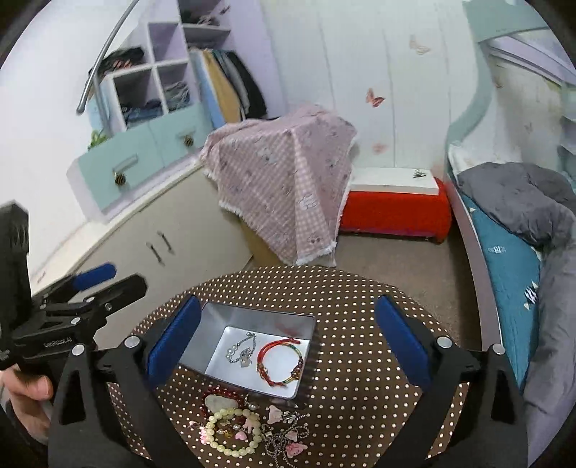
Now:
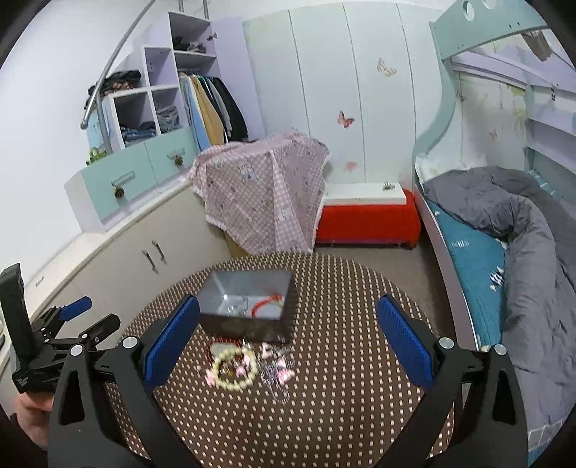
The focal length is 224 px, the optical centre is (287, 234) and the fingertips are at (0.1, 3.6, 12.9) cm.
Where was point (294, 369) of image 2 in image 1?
[307, 442]
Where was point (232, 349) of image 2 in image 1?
[231, 410]
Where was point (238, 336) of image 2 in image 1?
[239, 390]
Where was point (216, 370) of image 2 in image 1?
[211, 431]
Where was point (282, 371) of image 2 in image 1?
[291, 445]
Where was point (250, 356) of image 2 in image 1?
[253, 421]
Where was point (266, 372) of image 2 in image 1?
[272, 443]
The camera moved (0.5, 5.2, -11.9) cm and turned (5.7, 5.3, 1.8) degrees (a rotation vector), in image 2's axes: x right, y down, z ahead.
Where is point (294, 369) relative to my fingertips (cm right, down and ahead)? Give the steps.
In image 1: (307, 442)
Lens distortion: too large to triangulate
Depth ≈ 25.4 cm
Right of the camera ≈ 0.9 cm
Down from the camera ≈ 17.7 cm
From the fingertips = (right, down, depth) − fingertips = (0.9, 17.7, 25.4) − (0.1, 3.6, 12.9) = (0.8, 14.1, 12.5) cm
Between the fingers? no
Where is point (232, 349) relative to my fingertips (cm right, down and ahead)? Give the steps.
In image 1: (231, 410)
Lens distortion: too large to triangulate
Depth ≈ 28.4 cm
Right of the camera ≈ -7.9 cm
Down from the camera ≈ 16.5 cm
From the fingertips = (right, down, depth) − fingertips = (-7.9, 16.5, 28.4) − (0.1, 3.6, 12.9) = (-8.0, 12.9, 15.5) cm
Between the fingers? no
